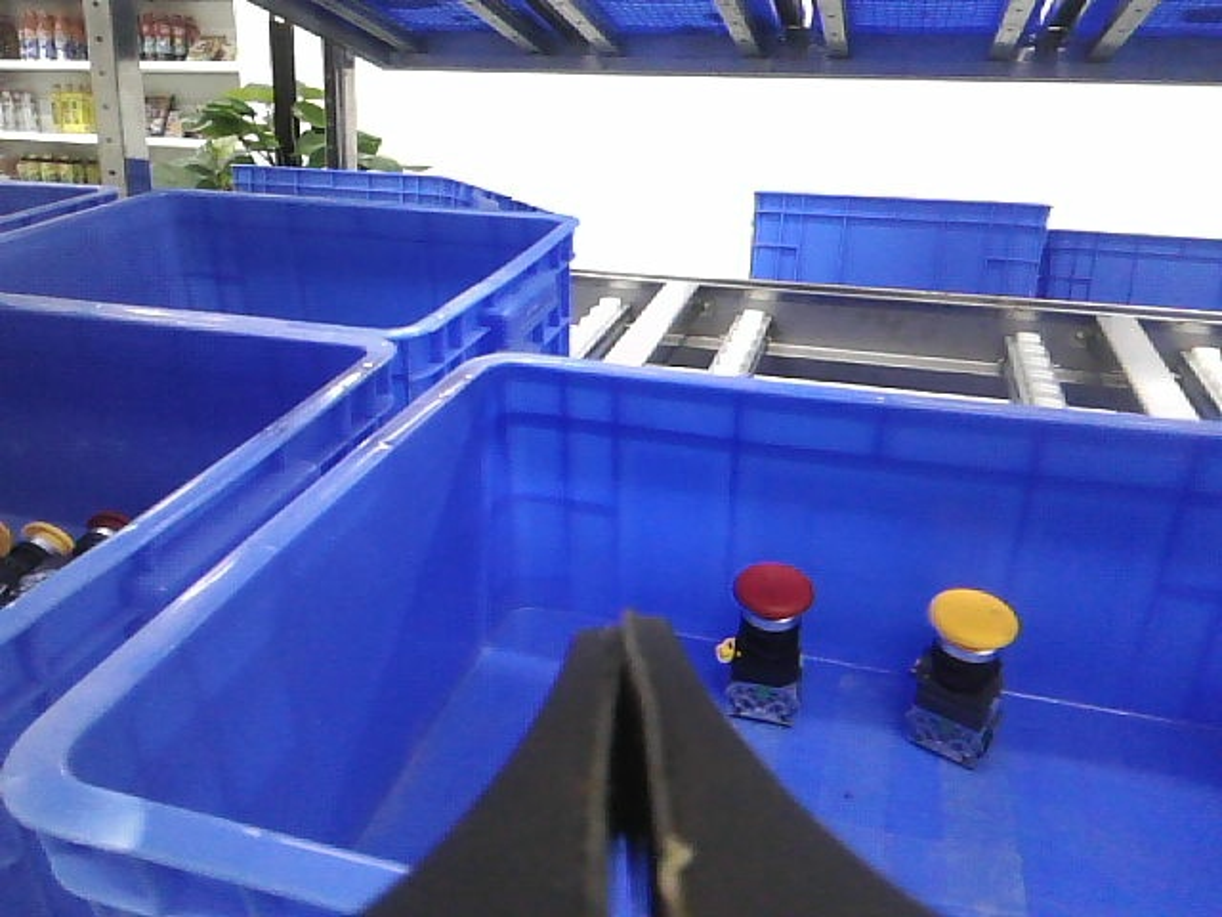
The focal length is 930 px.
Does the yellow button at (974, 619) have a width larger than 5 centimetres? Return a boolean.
false
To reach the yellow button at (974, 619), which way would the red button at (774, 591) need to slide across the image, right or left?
right
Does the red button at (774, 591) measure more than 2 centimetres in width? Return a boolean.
true
